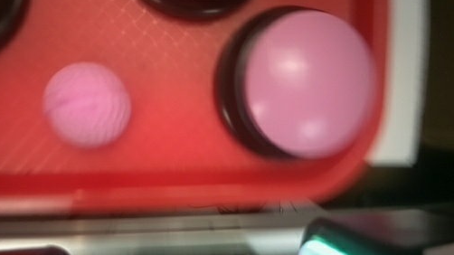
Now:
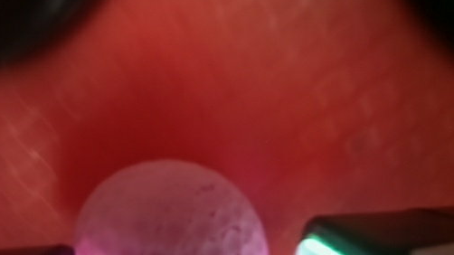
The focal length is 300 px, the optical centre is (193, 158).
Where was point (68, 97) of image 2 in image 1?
[25, 67]
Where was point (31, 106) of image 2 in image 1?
[8, 74]
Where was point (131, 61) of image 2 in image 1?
[51, 47]
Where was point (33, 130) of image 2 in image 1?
[10, 85]
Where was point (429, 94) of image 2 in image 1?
[190, 40]
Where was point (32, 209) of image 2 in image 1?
[12, 126]
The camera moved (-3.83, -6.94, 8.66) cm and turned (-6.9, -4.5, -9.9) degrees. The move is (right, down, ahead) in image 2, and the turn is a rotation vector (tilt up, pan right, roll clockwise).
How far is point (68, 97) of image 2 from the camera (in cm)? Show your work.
In image 1: (25, 67)
Lens distortion: too large to triangulate
Estimated depth ≈ 7.5 cm
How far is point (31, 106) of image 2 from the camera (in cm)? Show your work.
In image 1: (8, 74)
Lens distortion: too large to triangulate
Estimated depth ≈ 7.5 cm
